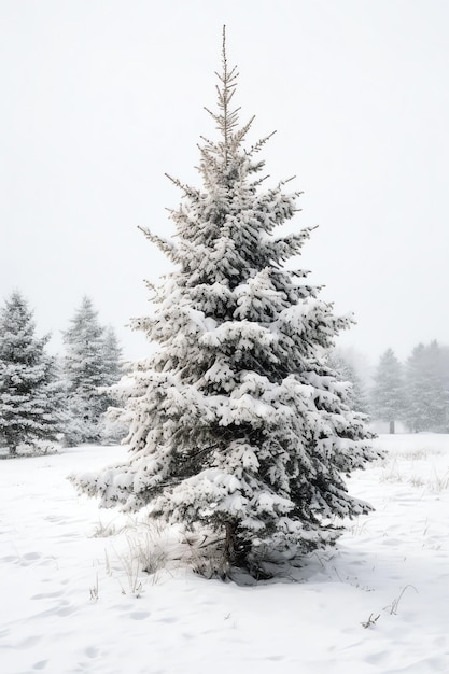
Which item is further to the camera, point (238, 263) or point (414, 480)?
point (414, 480)

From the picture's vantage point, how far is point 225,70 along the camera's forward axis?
230 inches

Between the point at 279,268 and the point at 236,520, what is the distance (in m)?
3.21

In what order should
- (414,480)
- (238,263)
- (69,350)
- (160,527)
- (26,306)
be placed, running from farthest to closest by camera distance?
(69,350), (26,306), (414,480), (160,527), (238,263)

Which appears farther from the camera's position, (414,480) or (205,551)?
(414,480)

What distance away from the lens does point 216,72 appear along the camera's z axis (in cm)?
580

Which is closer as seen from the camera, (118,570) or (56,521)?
(118,570)

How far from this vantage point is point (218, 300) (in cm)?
516

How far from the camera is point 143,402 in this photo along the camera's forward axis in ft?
15.0

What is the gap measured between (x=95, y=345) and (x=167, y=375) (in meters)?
26.3

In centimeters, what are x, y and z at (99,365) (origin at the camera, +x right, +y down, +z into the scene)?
(-884, 202, 2989)

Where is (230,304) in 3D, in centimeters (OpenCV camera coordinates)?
(8, -39, 507)

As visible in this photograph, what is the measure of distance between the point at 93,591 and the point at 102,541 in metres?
2.18

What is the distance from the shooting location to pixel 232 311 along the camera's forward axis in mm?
5312

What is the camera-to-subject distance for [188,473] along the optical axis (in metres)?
5.07

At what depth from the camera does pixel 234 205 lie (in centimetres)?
538

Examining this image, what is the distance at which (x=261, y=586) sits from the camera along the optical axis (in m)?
4.40

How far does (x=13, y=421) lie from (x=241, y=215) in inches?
684

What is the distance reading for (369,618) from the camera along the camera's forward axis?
3502 mm

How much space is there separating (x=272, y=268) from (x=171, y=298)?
142 cm

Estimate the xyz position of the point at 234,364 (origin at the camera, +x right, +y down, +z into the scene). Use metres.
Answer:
(0.12, 0.33, 5.02)

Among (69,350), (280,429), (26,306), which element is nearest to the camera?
(280,429)

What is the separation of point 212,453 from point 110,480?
128 centimetres
